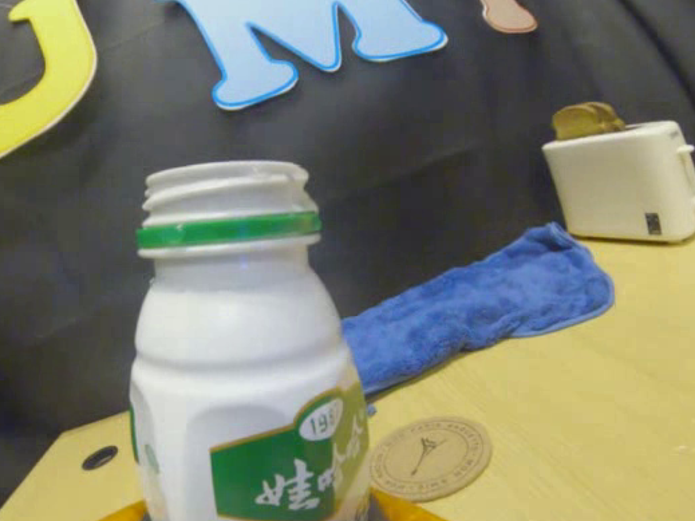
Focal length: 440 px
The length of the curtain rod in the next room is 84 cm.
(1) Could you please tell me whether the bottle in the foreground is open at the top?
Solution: Yes, it is open.
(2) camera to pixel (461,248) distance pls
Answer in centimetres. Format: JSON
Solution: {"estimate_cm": 56.9}
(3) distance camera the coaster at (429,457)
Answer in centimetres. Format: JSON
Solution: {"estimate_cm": 23.6}
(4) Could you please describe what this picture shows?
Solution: An open white bottle with a green label stands in the foreground on a light wooden table, with a blue cloth, a round brown coaster and a white toaster holding bread behind it, against a dark backdrop with colourful letters.
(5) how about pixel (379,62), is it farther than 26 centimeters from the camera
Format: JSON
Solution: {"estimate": true}
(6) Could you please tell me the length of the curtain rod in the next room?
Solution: The curtain rod in the next room is 84 cm long.
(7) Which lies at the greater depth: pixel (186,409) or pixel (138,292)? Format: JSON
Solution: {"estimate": "pixel (138,292)"}
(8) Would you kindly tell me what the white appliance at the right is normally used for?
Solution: It is a toaster, normally used for browning slices of bread.
